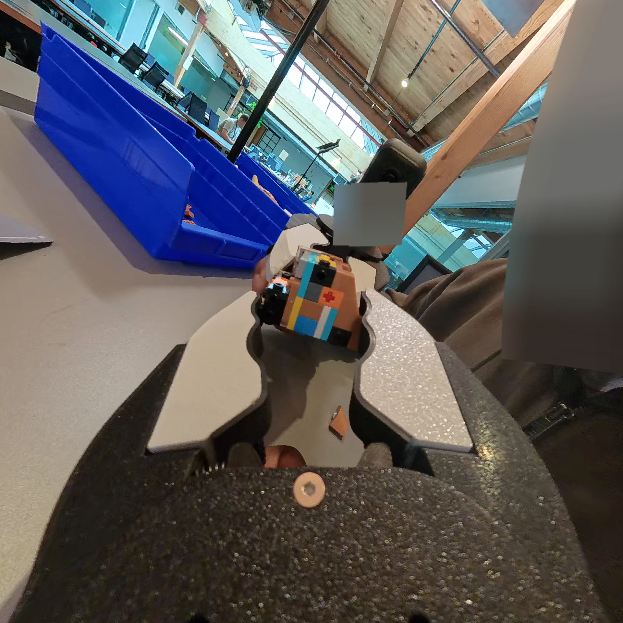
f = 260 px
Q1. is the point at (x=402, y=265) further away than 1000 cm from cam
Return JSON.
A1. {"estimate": false}

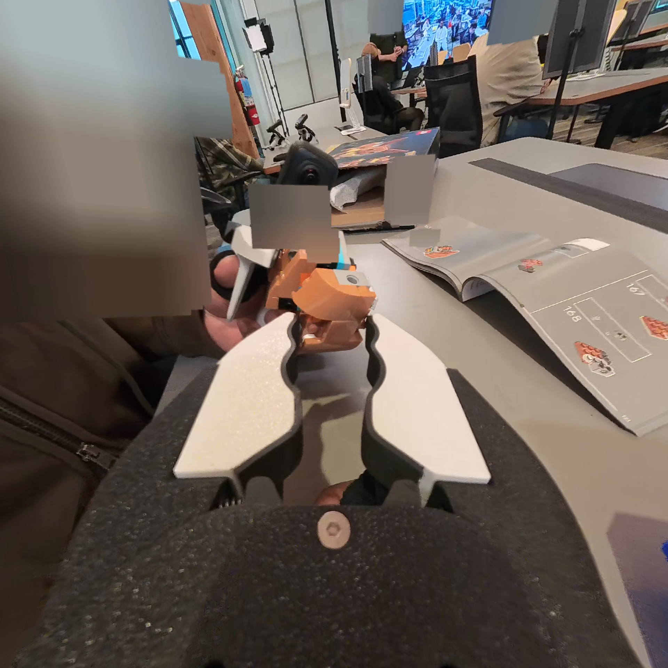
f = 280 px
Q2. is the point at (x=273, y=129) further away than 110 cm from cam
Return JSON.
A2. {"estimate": true}

